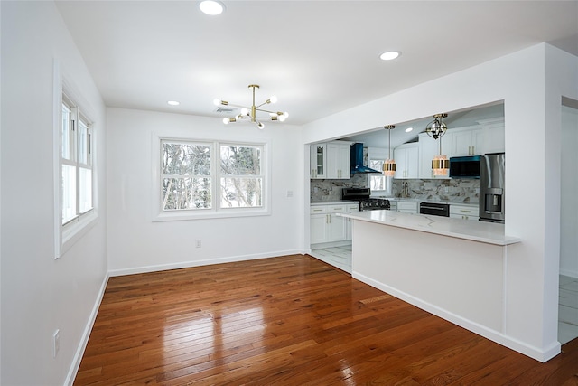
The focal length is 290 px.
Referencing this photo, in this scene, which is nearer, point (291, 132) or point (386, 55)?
point (386, 55)

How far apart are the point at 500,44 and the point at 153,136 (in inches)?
173

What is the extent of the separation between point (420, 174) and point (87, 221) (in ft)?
20.7

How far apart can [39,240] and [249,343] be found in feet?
5.78

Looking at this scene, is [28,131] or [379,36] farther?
[379,36]

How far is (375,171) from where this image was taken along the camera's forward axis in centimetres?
679

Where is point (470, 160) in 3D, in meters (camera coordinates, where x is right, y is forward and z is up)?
(3.35, 5.41, 0.60)

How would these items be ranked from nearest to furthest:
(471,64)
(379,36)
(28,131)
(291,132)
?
(28,131) < (379,36) < (471,64) < (291,132)

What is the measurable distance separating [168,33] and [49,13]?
0.70m

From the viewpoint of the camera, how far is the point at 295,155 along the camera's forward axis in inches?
224

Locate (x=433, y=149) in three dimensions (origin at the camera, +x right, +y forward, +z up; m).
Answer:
(3.14, 6.40, 0.94)

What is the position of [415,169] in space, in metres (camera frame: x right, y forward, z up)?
(2.96, 6.85, 0.55)

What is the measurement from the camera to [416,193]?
7395mm

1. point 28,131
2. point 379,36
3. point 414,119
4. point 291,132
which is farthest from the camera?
point 291,132

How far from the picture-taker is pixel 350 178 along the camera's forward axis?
7.07 metres

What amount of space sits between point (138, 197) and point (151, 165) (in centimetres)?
52

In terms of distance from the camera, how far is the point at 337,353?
7.93 feet

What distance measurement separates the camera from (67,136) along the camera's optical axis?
7.82 feet

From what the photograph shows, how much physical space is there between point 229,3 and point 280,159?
3.77 metres

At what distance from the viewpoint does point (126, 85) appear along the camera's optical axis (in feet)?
11.1

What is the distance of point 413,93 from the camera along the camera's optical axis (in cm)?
336

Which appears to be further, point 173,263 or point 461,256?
point 173,263

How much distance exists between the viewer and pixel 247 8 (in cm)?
188
